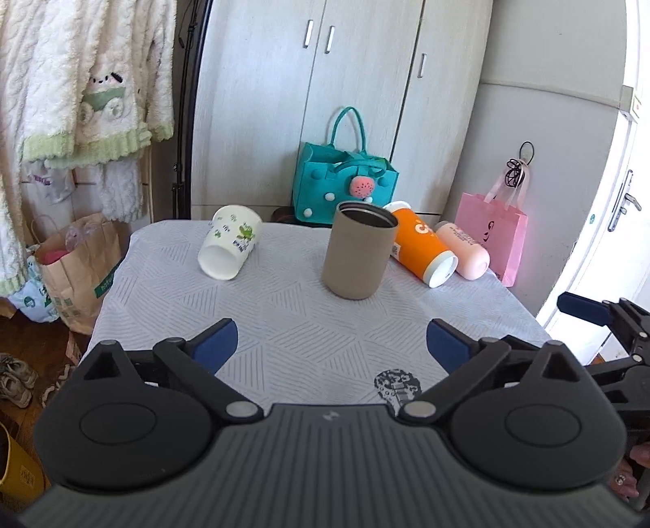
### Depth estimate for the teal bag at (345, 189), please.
86.3 cm

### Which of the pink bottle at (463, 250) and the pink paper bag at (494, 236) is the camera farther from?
the pink paper bag

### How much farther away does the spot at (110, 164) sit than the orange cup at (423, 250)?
31.1 cm

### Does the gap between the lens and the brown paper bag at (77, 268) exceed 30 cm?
yes

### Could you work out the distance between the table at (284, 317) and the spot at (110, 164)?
82.3 cm

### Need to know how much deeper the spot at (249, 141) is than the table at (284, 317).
57.5 cm

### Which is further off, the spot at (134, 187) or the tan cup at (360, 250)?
the spot at (134, 187)

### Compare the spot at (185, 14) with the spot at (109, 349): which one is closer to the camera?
the spot at (109, 349)

